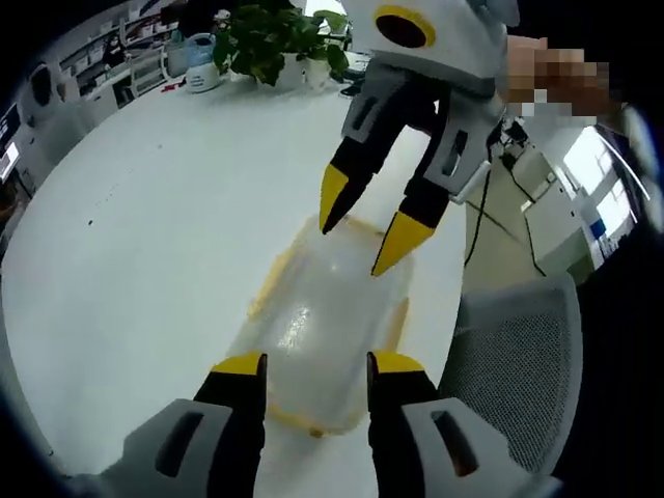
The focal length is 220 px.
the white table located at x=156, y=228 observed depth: 24.1 centimeters
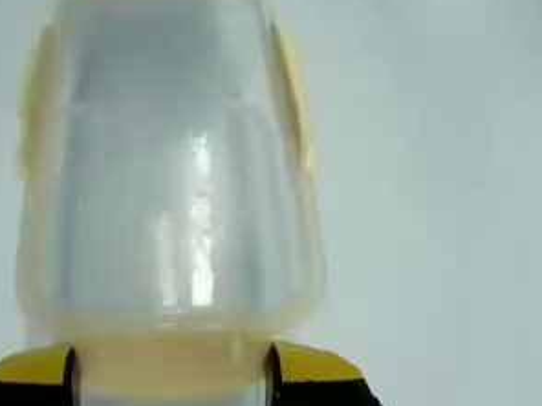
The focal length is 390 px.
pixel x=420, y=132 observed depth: 28.8 centimeters
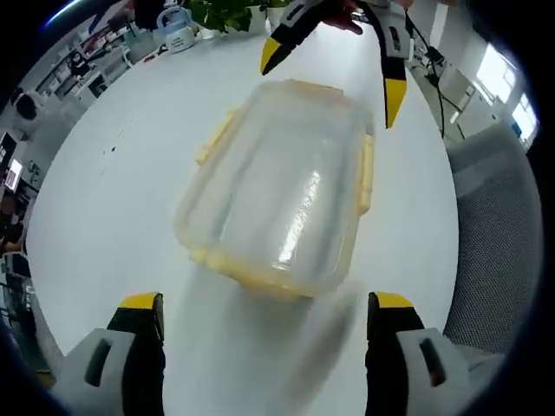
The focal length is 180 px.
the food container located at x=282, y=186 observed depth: 18.8 centimeters
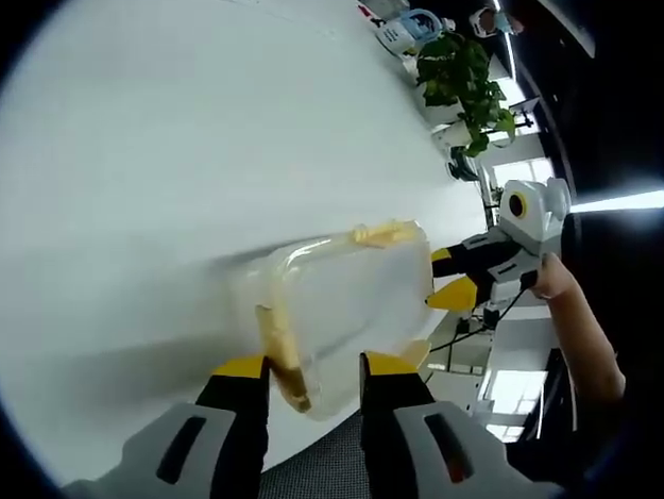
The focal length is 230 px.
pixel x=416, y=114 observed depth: 46.5 centimeters
